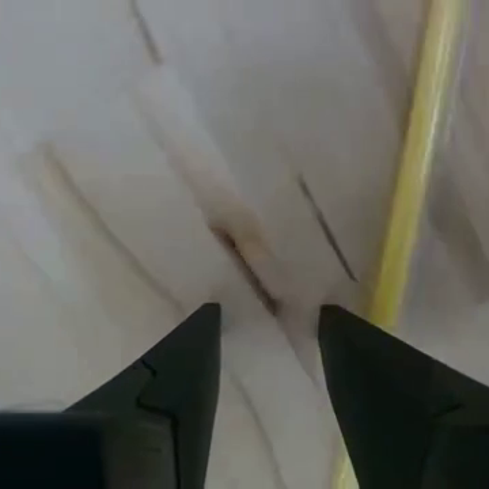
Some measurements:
Do the fingers need to come up or go down in the wrist cam's view to aim at the thin yellow stick @ column 413, row 204? Reply in plain English.
To line up on the thin yellow stick @ column 413, row 204, the camera view shows the gripper should go up.
